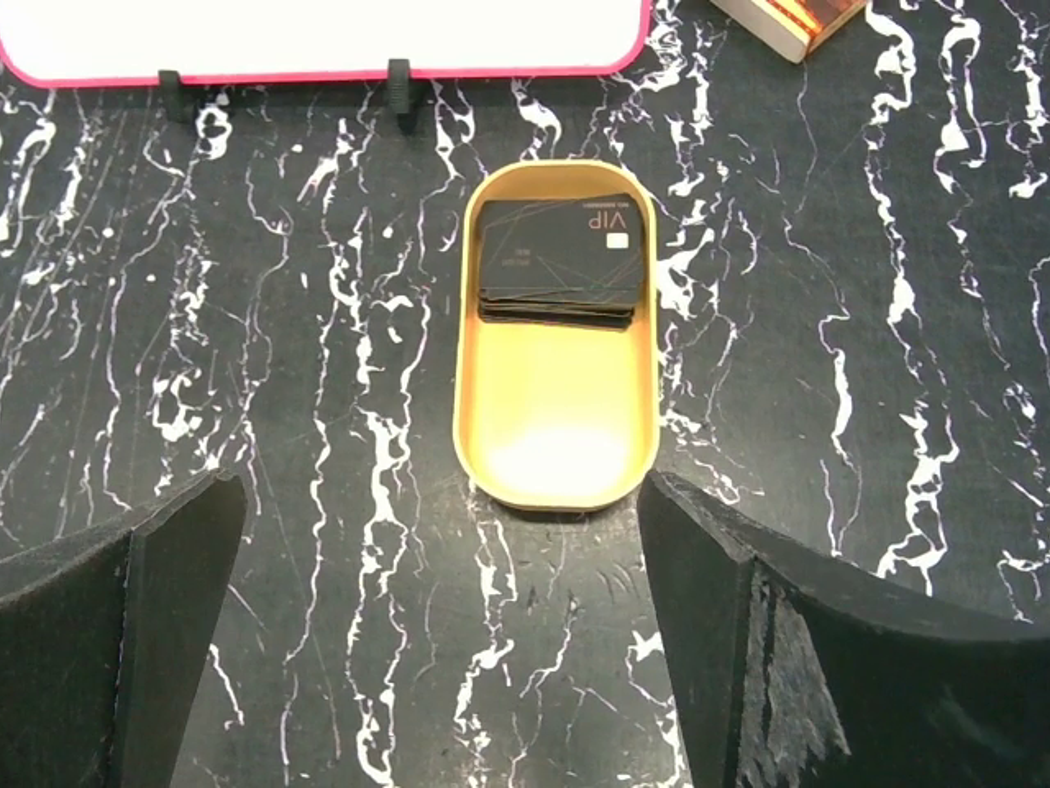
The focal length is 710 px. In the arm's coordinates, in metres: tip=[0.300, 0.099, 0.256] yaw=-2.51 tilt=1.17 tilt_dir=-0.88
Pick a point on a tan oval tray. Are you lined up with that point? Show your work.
Tan oval tray: at (555, 430)
Spot straight below the gripper: (521, 564)
Gap right in the image ≈ 0.021 m
Gap up in the image ≈ 0.071 m
Image right, in the arm's axes = (cos(yaw), sin(yaw)) = (cos(-2.51), sin(-2.51)) = (-0.807, -0.590)
Image up, in the arm's axes = (-sin(yaw), cos(yaw)) = (0.590, -0.807)
Move = gap right · image right + gap up · image up = 0.021 · (-0.807, -0.590) + 0.071 · (0.590, -0.807) = (0.025, -0.070) m
Goal = tip + move = (0.300, 0.099) + (0.025, -0.070) = (0.325, 0.029) m
Distance to move = √(0.025² + (-0.070)²) = 0.074 m
Lined up (within 0.02 m)? 0.074 ≥ 0.02, so no
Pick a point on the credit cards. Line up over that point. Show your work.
Credit cards: at (560, 265)
Spot straight below the gripper: (521, 564)
Gap right in the image ≈ 0.029 m
Gap up in the image ≈ 0.156 m
Image right, in the arm's axes = (cos(yaw), sin(yaw)) = (cos(-2.51), sin(-2.51)) = (-0.807, -0.590)
Image up, in the arm's axes = (-sin(yaw), cos(yaw)) = (0.590, -0.807)
Move = gap right · image right + gap up · image up = 0.029 · (-0.807, -0.590) + 0.156 · (0.590, -0.807) = (0.069, -0.143) m
Goal = tip + move = (0.300, 0.099) + (0.069, -0.143) = (0.369, -0.044) m
Distance to move = √(0.069² + (-0.143)²) = 0.159 m
Lined up to begin with (within 0.02 m)? 0.159 ≥ 0.02, so no
